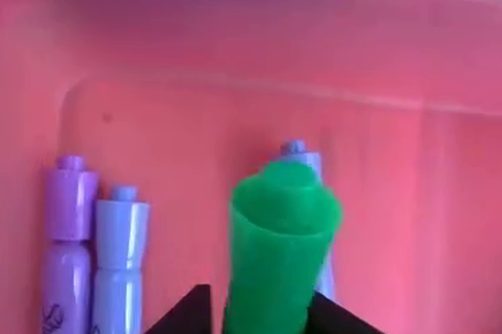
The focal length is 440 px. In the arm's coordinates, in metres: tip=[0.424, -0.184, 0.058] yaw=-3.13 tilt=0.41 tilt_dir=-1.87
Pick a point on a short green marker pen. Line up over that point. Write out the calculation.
Short green marker pen: pixel (269, 296)
Going straight down, the gripper lands at: (255, 299)
Gap right in the picture ≈ -0.005 m, after correcting for the viewing angle (in raw pixels, the point is right of the landing spot)
Gap up in the picture ≈ 0.005 m
Picture right, in the arm's axes = (cos(yaw), sin(yaw)) = (cos(-3.13), sin(-3.13)) = (-1.000, -0.012)
Picture up, in the arm's axes = (-sin(yaw), cos(yaw)) = (0.012, -1.000)
Move = gap right × picture right + gap up × picture up = -0.005 × (-1.000, -0.012) + 0.005 × (0.012, -1.000) = (0.005, -0.005) m
Target = tip + move = (0.424, -0.184) + (0.005, -0.005) = (0.429, -0.189) m
Length of the move = √(0.005² + (-0.005)²) = 0.007 m
Lined up before moving (within 0.02 m)? 0.007 < 0.02, so yes
